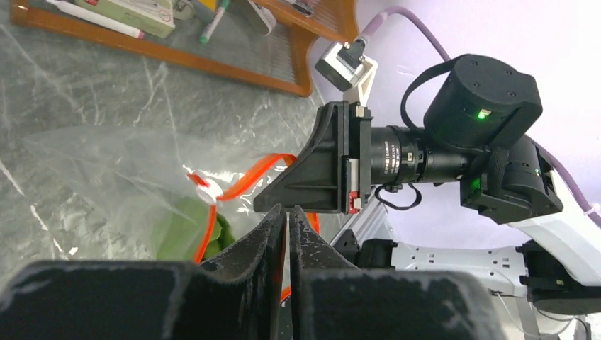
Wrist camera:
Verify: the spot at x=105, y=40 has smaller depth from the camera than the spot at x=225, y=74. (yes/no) Yes.
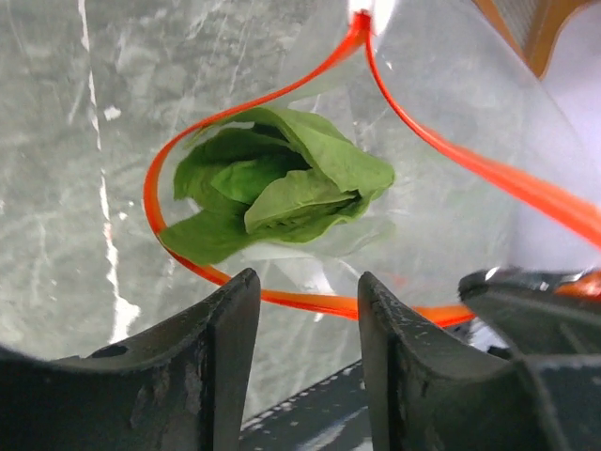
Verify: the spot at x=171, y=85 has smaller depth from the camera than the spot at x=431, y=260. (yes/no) Yes.
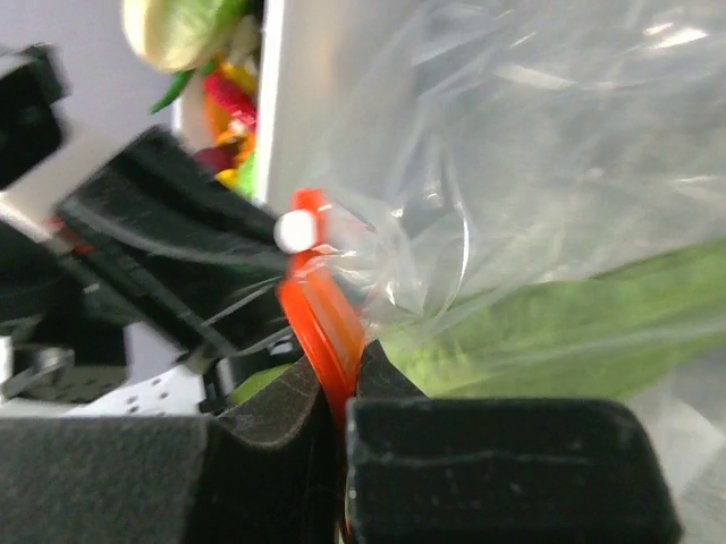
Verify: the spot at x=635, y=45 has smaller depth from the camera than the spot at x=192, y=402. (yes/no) Yes.
